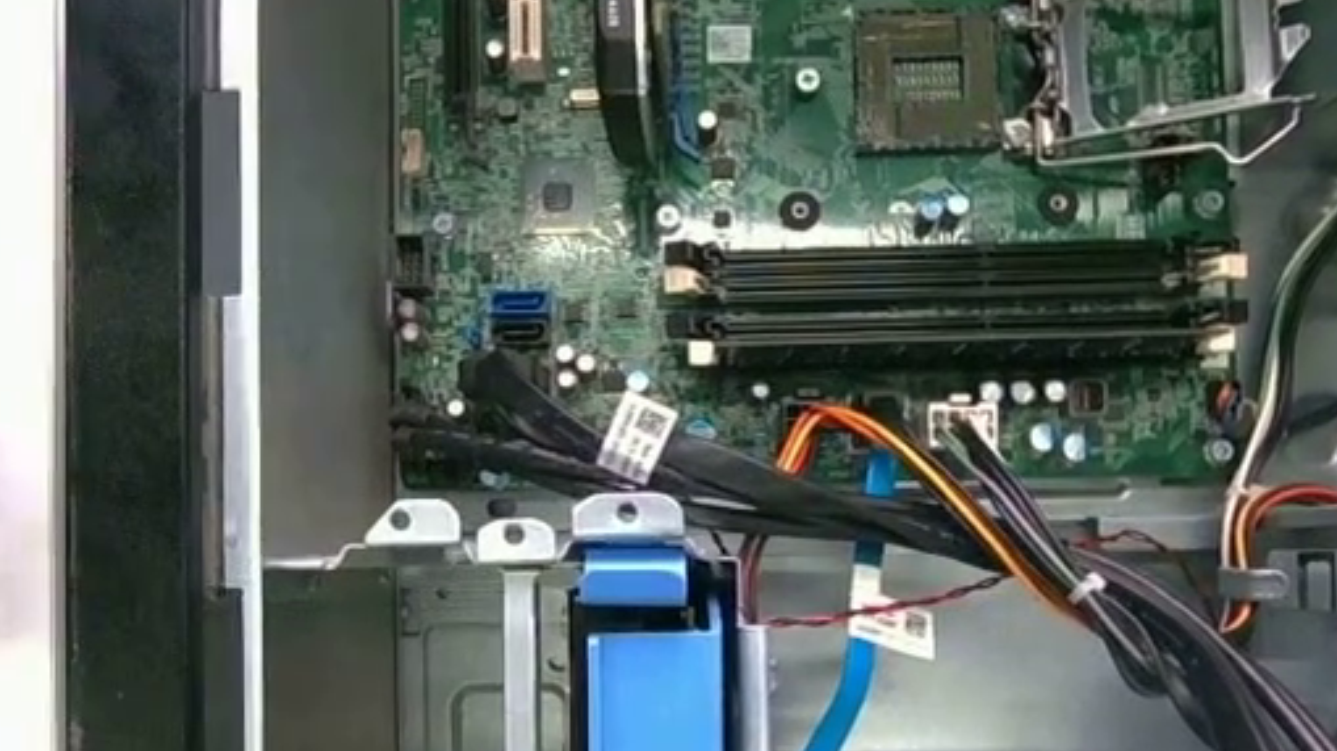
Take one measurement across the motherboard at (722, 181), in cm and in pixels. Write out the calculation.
Real span ≈ 24.1 cm
Endpoints: (400, 181), (1230, 181)
Span in the image = 1230 − 400 = 830 px
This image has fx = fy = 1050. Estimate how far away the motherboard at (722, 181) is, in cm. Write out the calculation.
Distance from the camera = focal length × real span ÷ span in the image = 1050 × 24.1 ÷ 830 = 30.5 cm
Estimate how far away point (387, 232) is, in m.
0.30
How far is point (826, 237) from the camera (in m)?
0.30
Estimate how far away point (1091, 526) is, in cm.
30.4
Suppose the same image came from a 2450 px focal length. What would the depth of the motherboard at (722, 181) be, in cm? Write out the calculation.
Distance from the camera = focal length × real span ÷ span in the image = 2450 × 24.1 ÷ 830 = 71.1 cm
